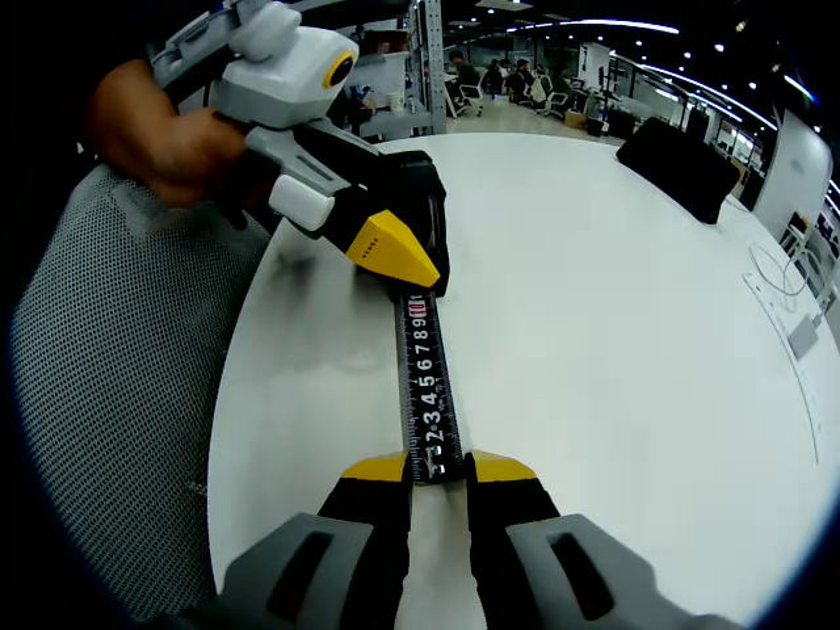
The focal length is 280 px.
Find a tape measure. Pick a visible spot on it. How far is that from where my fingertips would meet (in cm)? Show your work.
Where the fingertips would meet: pixel (439, 450), depth ≈ 12.5 cm
Tape measure: pixel (429, 425), depth ≈ 12.1 cm
Forward = object depth − fingertip depth = 12.1 − 12.5 = -0.4 cm
Right of the fingertips ≈ -0.5 cm
Down from the fingertips ≈ -1.5 cm
Total distance = √(forward² + right² + down²) = √((-0.4)² + (-0.5)² + (-1.5)²) = 1.6 cm
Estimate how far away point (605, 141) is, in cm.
279.4
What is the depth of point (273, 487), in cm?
11.4
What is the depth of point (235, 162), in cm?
11.3
